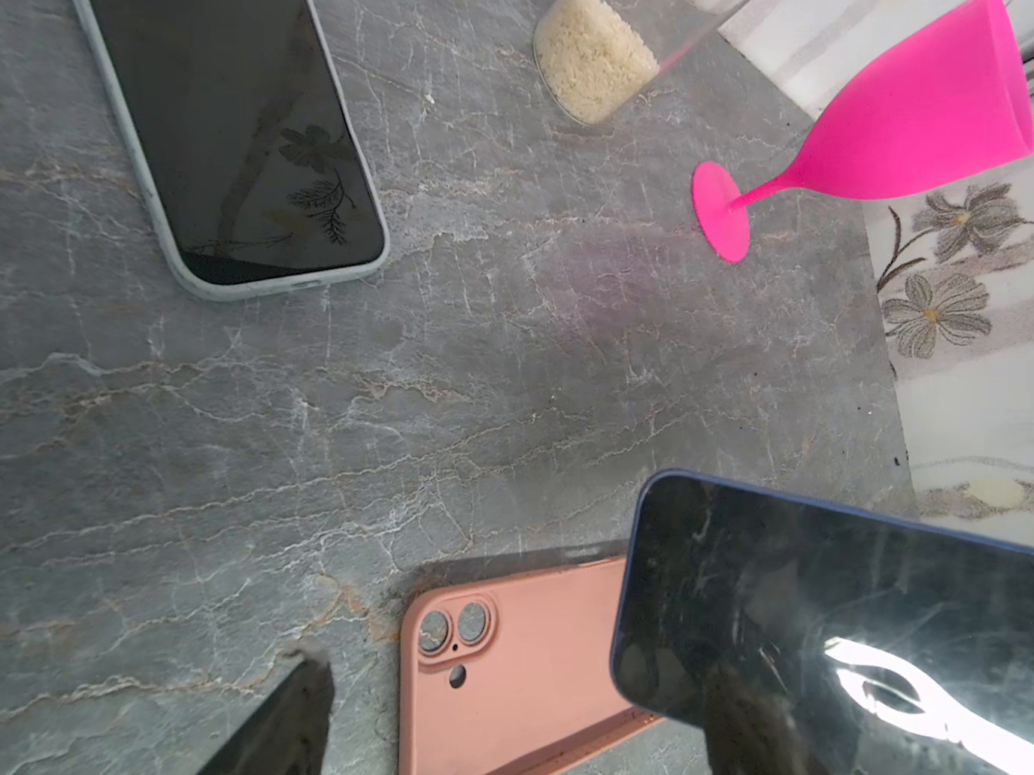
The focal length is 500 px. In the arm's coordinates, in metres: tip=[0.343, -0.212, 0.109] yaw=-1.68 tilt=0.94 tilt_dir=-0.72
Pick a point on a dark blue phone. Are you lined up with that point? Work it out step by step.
Dark blue phone: at (873, 637)
Spot straight below the gripper: (329, 620)
Error right in the image ≈ 0.110 m
Error up in the image ≈ -0.001 m
Image right, in the arm's axes = (cos(yaw), sin(yaw)) = (cos(-1.68), sin(-1.68)) = (-0.109, -0.994)
Image up, in the arm's axes = (-sin(yaw), cos(yaw)) = (0.994, -0.109)
Move = error right · image right + error up · image up = 0.110 · (-0.109, -0.994) + (-0.001) · (0.994, -0.109) = (-0.013, -0.109) m
Target = tip + move = (0.343, -0.212) + (-0.013, -0.109) = (0.330, -0.321) m
Distance to move = √((-0.013)² + (-0.109)²) = 0.110 m
Lined up (within 0.02 m)? 0.110 ≥ 0.02, so no
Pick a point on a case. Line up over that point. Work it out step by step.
Case: at (507, 693)
Spot straight below the gripper: (329, 620)
Error right in the image ≈ 0.073 m
Error up in the image ≈ -0.033 m
Image right, in the arm's axes = (cos(yaw), sin(yaw)) = (cos(-1.68), sin(-1.68)) = (-0.109, -0.994)
Image up, in the arm's axes = (-sin(yaw), cos(yaw)) = (0.994, -0.109)
Move = error right · image right + error up · image up = 0.073 · (-0.109, -0.994) + (-0.033) · (0.994, -0.109) = (-0.041, -0.069) m
Target = tip + move = (0.343, -0.212) + (-0.041, -0.069) = (0.302, -0.281) m
Distance to move = √((-0.041)² + (-0.069)²) = 0.080 m
Lined up to begin with (within 0.02 m)? 0.080 ≥ 0.02, so no
